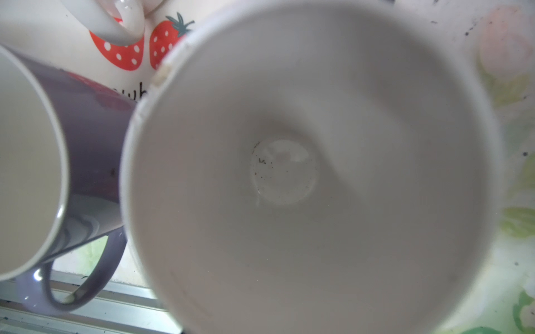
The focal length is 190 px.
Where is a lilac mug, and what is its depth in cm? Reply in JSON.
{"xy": [65, 117], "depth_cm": 6.7}
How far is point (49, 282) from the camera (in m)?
0.091
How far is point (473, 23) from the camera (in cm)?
12.6
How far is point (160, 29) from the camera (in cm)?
14.3
